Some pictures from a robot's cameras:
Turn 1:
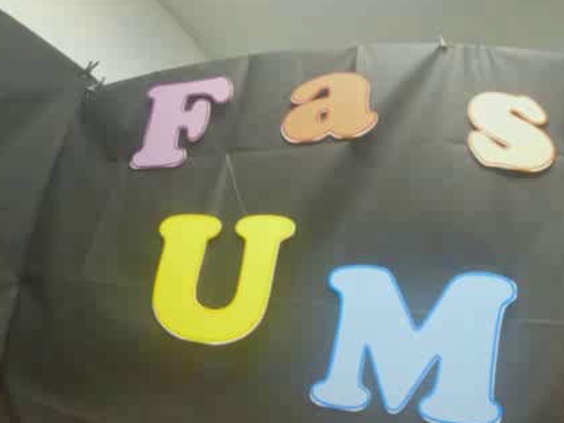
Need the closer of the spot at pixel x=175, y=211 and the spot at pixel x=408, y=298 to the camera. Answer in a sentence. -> The spot at pixel x=408, y=298 is nearer.
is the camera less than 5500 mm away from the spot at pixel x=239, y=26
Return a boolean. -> true
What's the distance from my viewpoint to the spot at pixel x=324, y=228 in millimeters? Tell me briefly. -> 871 mm from the camera.
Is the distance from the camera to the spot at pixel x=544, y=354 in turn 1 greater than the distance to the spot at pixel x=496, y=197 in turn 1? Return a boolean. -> false
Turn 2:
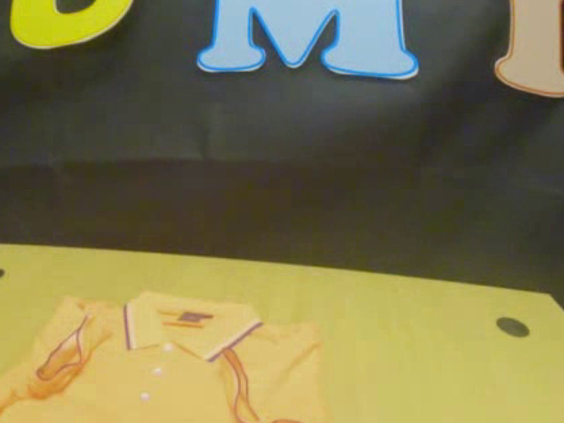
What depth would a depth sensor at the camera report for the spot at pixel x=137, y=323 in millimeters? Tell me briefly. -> 476 mm from the camera.
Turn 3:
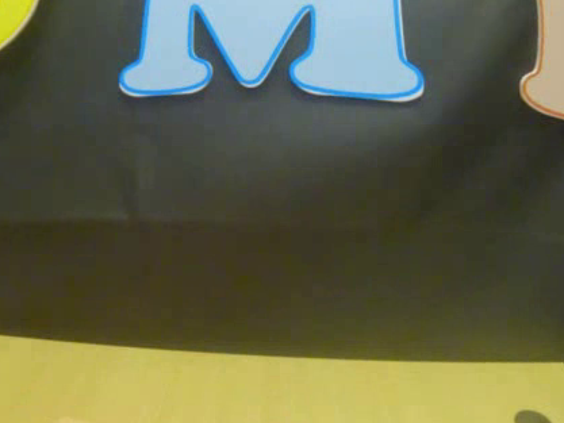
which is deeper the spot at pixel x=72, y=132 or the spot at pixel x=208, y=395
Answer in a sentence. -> The spot at pixel x=72, y=132 is the more distant one.
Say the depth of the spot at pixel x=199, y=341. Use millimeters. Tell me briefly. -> Maybe 527 mm.
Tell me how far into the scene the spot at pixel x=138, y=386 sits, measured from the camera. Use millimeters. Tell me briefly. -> 417 mm.
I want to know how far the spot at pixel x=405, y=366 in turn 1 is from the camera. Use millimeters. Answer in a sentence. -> It's roughly 677 mm from the lens.
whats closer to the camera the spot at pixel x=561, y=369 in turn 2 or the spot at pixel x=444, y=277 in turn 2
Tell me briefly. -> Looks like the spot at pixel x=561, y=369 in turn 2.
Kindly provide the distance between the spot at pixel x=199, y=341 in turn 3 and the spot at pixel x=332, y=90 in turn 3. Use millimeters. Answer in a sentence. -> That's roughly 389 mm.
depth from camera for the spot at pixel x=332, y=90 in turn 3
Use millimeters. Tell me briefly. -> Depth: 482 mm.
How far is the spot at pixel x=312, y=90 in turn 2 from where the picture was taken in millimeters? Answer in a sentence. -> The depth is 671 mm.
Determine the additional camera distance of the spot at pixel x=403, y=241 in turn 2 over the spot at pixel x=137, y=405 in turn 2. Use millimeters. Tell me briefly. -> About 358 mm.
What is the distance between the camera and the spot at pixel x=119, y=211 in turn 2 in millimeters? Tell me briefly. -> Somewhere near 739 mm.
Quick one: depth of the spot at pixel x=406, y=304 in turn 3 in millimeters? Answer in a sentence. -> That's 521 mm.
